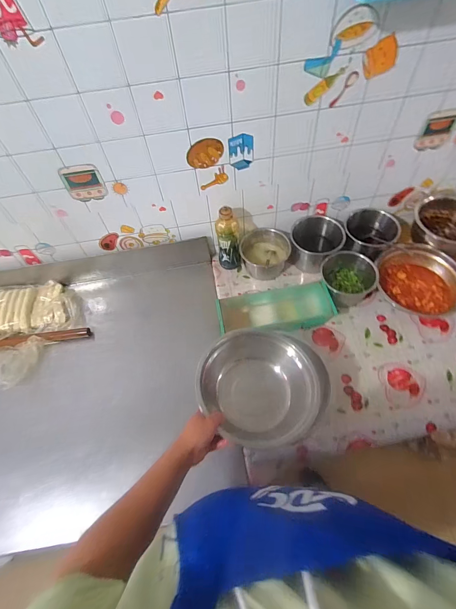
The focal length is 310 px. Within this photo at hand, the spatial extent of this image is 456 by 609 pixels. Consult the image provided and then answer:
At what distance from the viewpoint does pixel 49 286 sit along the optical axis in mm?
1018

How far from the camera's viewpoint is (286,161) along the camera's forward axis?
0.812m

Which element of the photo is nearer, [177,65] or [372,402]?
[177,65]

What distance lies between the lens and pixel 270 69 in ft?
2.082

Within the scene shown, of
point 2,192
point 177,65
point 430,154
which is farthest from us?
point 430,154

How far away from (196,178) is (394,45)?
19.33 inches

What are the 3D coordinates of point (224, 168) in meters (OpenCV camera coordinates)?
(-0.008, -0.346, 0.801)

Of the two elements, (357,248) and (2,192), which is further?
(357,248)

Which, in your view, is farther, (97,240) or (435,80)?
(97,240)

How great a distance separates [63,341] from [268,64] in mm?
866

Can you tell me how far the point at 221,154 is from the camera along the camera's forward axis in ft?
2.523

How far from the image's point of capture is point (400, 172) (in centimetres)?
90.1

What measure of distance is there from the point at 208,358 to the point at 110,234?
530mm

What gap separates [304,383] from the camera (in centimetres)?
64.9

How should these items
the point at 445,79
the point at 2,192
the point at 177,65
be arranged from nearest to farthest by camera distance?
1. the point at 177,65
2. the point at 445,79
3. the point at 2,192

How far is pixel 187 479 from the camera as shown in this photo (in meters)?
0.709

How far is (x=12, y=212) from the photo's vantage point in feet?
2.751

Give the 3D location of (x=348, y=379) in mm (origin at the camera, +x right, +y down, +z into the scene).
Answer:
(305, 190, 797)

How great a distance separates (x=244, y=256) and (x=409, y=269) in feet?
1.635

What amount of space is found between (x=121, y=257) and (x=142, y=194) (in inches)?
10.36

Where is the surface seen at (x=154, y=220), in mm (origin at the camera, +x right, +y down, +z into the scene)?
(-213, -244, 911)

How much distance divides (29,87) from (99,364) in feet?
2.051

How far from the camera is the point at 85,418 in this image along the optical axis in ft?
2.581
